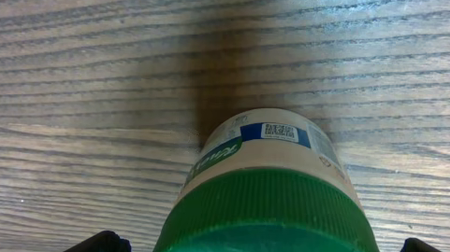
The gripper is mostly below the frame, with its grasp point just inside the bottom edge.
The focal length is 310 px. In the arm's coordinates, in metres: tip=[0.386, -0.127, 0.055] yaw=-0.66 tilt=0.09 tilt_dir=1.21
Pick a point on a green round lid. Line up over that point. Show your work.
Green round lid: pixel (266, 246)
Where the gripper would land: (259, 250)
Gap right in the picture ~ 0.002 m
Gap up in the picture ~ 0.020 m
Picture right, in the arm's axes = (cos(yaw), sin(yaw)) = (cos(-0.66), sin(-0.66)) = (0.790, -0.613)
Picture up, in the arm's axes = (-sin(yaw), cos(yaw)) = (0.613, 0.790)
Move = gap right * picture right + gap up * picture up = 0.002 * (0.790, -0.613) + 0.020 * (0.613, 0.790) = (0.014, 0.015) m
Goal = tip + move = (0.386, -0.127) + (0.014, 0.015) = (0.400, -0.112) m
Length of the move = sqrt(0.014**2 + 0.015**2) = 0.021 m
Lined up before moving (within 0.02 m)? 0.021 >= 0.02, so no
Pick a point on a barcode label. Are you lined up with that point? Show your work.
Barcode label: pixel (274, 132)
Where the gripper would land: (259, 250)
Gap right in the picture ~ 0.005 m
Gap up in the picture ~ 0.030 m
Picture right, in the arm's axes = (cos(yaw), sin(yaw)) = (cos(-0.66), sin(-0.66)) = (0.790, -0.613)
Picture up, in the arm's axes = (-sin(yaw), cos(yaw)) = (0.613, 0.790)
Move = gap right * picture right + gap up * picture up = 0.005 * (0.790, -0.613) + 0.030 * (0.613, 0.790) = (0.022, 0.021) m
Goal = tip + move = (0.386, -0.127) + (0.022, 0.021) = (0.408, -0.106) m
Length of the move = sqrt(0.022**2 + 0.021**2) = 0.030 m
Lined up (within 0.02 m)? 0.030 >= 0.02, so no
